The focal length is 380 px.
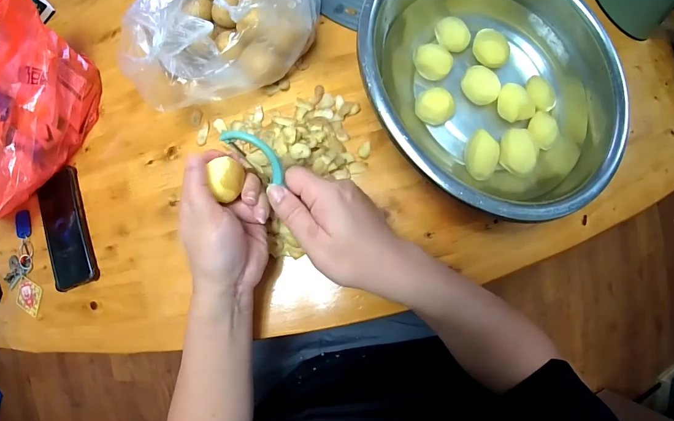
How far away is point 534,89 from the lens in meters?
0.380

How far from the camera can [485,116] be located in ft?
1.346

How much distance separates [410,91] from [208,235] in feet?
0.876

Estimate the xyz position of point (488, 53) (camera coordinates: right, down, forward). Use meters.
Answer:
(0.182, -0.170, 0.381)

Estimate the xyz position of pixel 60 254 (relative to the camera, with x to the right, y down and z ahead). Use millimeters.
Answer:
(-368, 66, 410)

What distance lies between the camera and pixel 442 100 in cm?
38.1

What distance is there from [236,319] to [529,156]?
0.342 metres

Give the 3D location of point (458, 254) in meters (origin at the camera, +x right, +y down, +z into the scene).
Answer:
(0.136, 0.049, 0.402)

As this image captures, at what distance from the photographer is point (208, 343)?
32.7cm

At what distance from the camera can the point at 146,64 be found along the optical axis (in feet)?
0.995

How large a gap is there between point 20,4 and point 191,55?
0.254 metres

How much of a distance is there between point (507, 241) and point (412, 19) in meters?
0.276

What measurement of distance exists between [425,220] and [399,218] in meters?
0.029

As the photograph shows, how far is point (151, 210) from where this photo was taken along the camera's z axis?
1.395 feet

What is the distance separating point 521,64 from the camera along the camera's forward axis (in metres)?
0.392

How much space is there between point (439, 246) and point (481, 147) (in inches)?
4.46

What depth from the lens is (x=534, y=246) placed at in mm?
400

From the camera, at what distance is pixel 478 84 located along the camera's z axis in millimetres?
377
